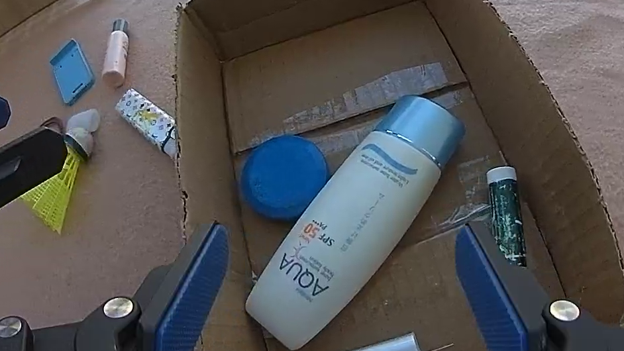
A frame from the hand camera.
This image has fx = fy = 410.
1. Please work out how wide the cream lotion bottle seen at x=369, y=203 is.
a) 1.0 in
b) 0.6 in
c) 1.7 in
c
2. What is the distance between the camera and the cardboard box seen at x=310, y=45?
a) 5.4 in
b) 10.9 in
b
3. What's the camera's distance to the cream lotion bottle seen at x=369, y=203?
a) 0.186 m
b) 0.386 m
a
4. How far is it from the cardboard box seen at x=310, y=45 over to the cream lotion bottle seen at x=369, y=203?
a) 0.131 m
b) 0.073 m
a
